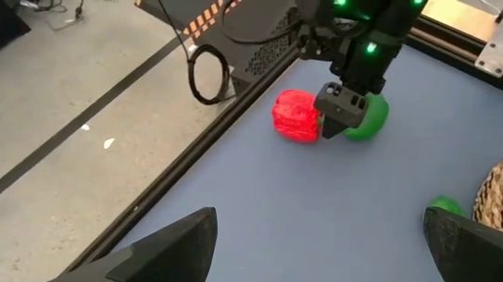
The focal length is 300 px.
With respect to the fingers, the green lime at pixel x=375, y=105 is located on the right.
Looking through the camera, the green lime at pixel x=375, y=105 is about 45cm away.
